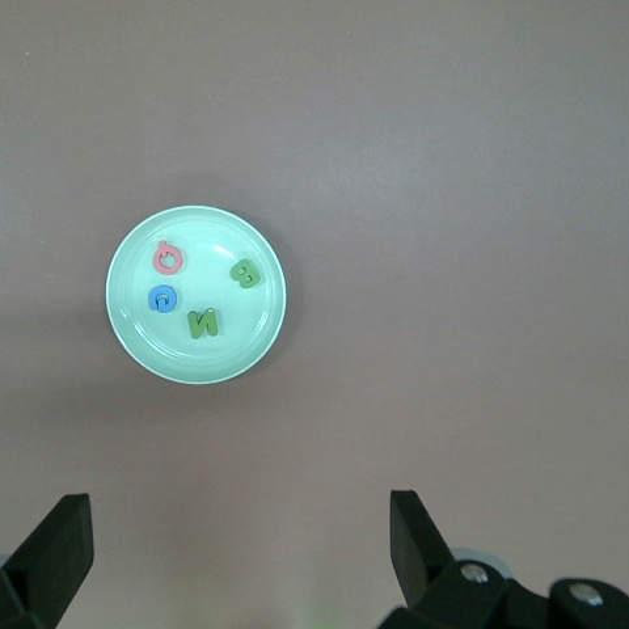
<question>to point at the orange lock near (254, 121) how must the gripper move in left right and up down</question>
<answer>The camera can't see the orange lock from here.</answer>
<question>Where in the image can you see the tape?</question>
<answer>No tape in view, so I can't say.</answer>
